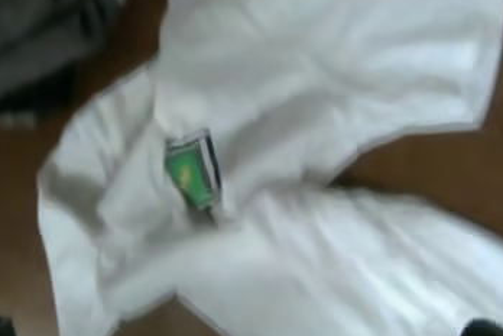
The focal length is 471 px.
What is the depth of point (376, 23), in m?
0.451
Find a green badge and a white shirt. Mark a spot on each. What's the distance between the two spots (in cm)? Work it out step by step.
Green badge: pixel (194, 164), depth: about 45.1 cm
White shirt: pixel (314, 200), depth: about 38.8 cm
Gap across the image: about 10.9 cm
Depth gap = 45.1 - 38.8 = 6.3 cm
Distance = sqrt(gap across the image^2 + depth gap^2) = sqrt(10.9^2 + 6.3^2) = 12.6 cm
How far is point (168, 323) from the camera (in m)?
0.450
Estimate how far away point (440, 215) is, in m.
0.391
